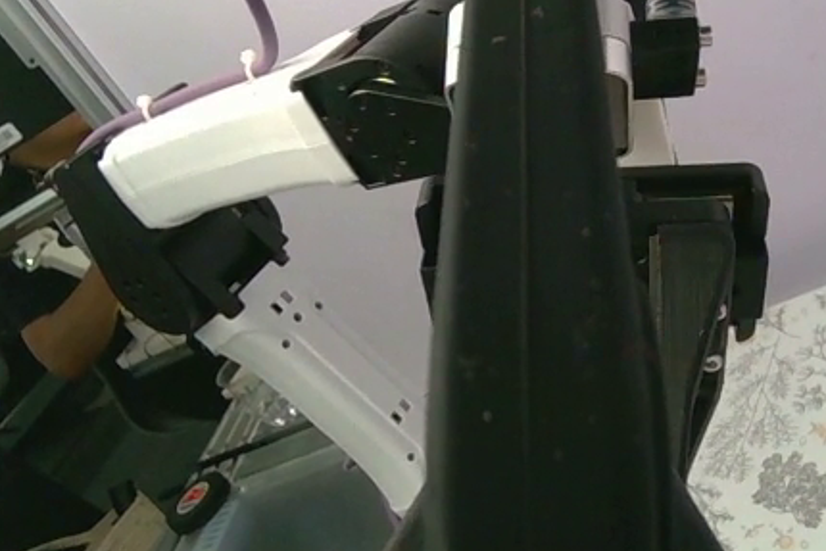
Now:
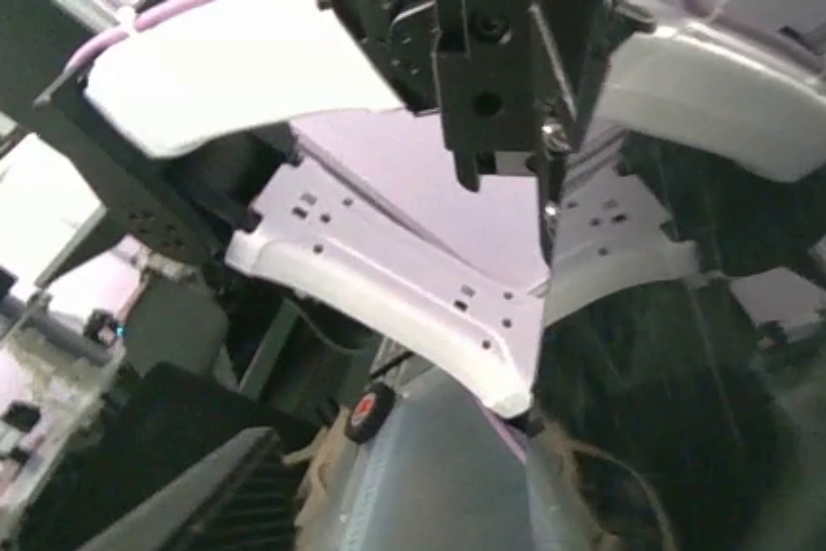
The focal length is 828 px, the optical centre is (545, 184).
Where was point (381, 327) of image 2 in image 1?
[324, 421]
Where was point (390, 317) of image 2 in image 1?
[338, 413]
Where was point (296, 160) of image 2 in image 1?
[282, 260]
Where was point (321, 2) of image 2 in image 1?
moved
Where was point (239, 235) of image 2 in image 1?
[219, 317]
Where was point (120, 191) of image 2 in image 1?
[128, 253]
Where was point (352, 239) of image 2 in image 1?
[316, 340]
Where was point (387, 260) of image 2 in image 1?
[346, 360]
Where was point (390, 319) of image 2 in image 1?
[337, 415]
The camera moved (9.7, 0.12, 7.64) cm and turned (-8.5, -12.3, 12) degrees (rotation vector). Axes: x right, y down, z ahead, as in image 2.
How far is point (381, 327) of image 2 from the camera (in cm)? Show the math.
In image 1: (324, 421)
Lens distortion: small
Without the rotation = (324, 421) rotated by (8.5, 12.3, -12) degrees = (548, 309)
Disparity in x = 548 - 381 = 167 px
Pixels from centre = 548 - 545 = 3 px
Depth = (focal length · move right - pixels from centre · move ahead) / disparity = (828 · 9.7 - 3 · 7.64) / 167 = (8031.6 - 22.92) / 167 = 8008.68 / 167 = 48.0 cm
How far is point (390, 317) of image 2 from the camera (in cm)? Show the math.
In image 1: (338, 413)
Lens distortion: small
Without the rotation = (338, 413) rotated by (8.5, 12.3, -12) degrees = (559, 299)
Disparity in x = 559 - 390 = 169 px
Pixels from centre = 559 - 545 = 14 px
Depth = (focal length · move right - pixels from centre · move ahead) / disparity = (828 · 9.7 - 14 · 7.64) / 169 = (8031.6 - 106.96) / 169 = 7924.64 / 169 = 46.9 cm
